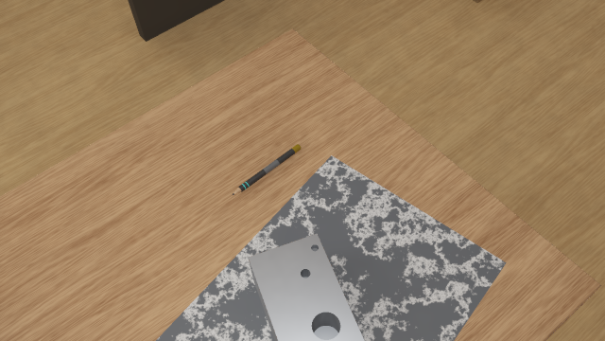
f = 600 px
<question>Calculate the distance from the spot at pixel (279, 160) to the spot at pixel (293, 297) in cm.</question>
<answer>28.0</answer>
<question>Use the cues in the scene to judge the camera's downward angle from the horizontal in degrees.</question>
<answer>55</answer>
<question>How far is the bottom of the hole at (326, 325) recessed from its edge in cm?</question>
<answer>4.9</answer>
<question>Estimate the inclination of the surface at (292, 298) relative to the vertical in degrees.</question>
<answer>90</answer>
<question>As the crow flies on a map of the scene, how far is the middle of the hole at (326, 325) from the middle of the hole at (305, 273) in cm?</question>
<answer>7.8</answer>
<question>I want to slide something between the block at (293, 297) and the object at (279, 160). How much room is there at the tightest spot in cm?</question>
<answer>15.1</answer>
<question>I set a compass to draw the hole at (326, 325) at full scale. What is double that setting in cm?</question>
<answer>3.7</answer>
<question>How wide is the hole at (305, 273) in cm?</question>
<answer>1.4</answer>
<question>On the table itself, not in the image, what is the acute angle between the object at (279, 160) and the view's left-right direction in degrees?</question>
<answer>42</answer>
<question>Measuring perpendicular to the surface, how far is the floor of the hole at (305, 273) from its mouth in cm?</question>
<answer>2.4</answer>
